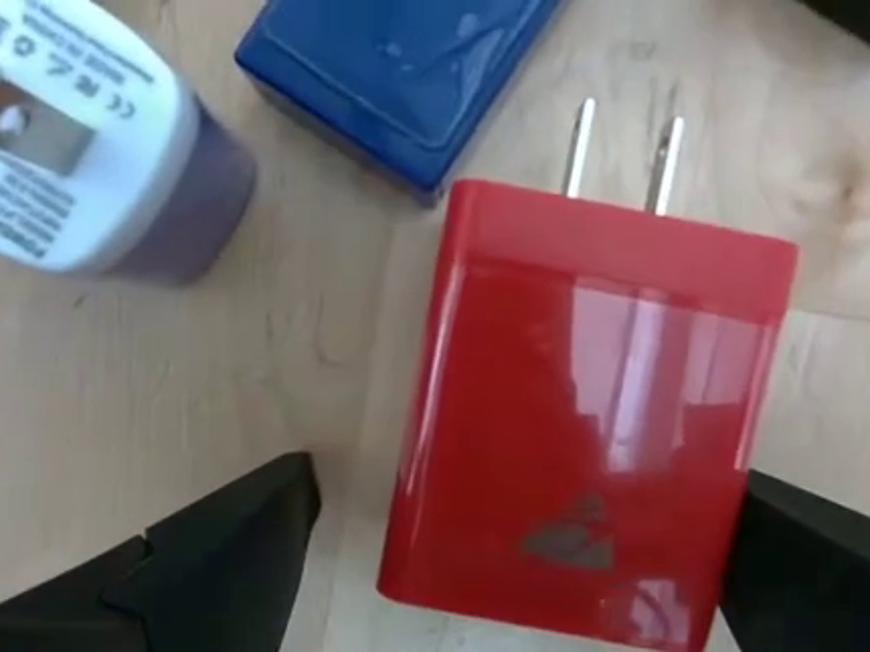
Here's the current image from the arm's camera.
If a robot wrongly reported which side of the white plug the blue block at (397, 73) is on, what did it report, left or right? left
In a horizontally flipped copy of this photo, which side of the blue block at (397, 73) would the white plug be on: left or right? right
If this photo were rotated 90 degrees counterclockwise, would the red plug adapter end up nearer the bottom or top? top
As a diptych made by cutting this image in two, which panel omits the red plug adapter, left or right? left
